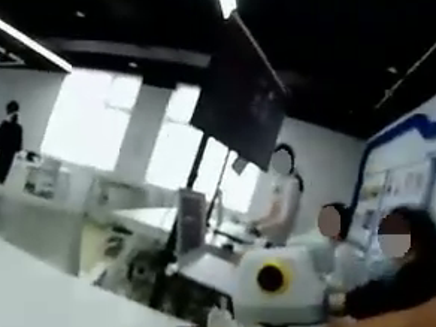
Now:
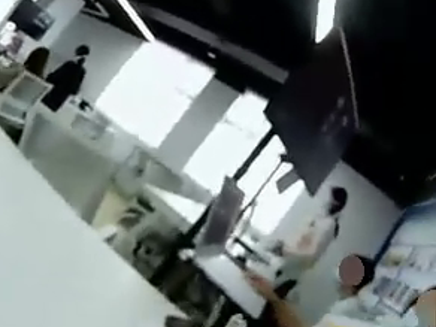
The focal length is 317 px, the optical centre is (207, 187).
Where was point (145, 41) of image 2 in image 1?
[67, 73]
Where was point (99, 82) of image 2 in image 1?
[38, 128]
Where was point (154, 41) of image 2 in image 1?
[75, 70]
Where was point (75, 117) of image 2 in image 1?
[27, 171]
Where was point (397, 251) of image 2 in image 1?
[372, 182]
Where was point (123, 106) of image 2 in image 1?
[68, 143]
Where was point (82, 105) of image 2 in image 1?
[30, 156]
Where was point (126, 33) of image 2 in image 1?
[46, 72]
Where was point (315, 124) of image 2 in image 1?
[244, 111]
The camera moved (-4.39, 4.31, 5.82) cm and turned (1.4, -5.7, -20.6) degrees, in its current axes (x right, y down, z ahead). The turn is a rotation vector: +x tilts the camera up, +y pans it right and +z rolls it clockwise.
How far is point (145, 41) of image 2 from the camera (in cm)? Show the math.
Match in image 1: (67, 73)
Lens distortion: too large to triangulate
Depth ~ 477.6 cm
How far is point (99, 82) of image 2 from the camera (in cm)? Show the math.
Match in image 1: (38, 128)
Lens distortion: too large to triangulate
Depth ~ 477.1 cm
